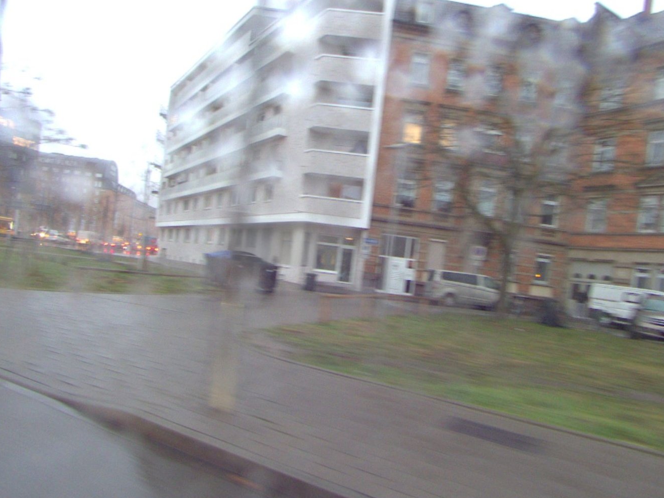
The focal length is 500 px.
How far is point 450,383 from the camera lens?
7030 millimetres

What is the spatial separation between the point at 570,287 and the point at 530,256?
3301mm

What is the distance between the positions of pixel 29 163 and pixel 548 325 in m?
18.6

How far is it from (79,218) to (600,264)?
4442 centimetres

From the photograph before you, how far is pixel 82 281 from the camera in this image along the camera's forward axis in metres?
15.5

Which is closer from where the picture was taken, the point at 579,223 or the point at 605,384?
the point at 605,384

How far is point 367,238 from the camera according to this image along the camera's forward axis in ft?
97.2

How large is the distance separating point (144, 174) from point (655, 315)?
65.5 ft

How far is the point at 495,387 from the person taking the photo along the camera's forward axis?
7.01 metres

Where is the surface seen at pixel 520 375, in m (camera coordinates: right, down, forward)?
(3.09, 2.00, 8.11)

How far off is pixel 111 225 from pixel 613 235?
100 ft

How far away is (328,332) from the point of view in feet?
33.9

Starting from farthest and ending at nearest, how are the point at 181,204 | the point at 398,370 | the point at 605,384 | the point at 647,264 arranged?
the point at 181,204 → the point at 647,264 → the point at 605,384 → the point at 398,370

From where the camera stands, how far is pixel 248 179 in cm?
3795

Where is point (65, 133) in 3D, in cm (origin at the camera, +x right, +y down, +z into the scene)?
(-785, -325, 1476)

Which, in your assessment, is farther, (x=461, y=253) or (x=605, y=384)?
(x=461, y=253)

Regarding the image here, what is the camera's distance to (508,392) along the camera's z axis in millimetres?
6730

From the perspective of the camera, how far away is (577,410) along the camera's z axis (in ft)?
20.0

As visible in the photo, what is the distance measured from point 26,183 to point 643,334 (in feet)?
62.8

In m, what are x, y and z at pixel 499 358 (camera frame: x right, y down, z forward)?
(3.26, 2.06, 9.64)

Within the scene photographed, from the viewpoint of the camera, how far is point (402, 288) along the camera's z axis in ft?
103

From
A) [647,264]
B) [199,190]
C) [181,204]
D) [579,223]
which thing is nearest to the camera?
[647,264]
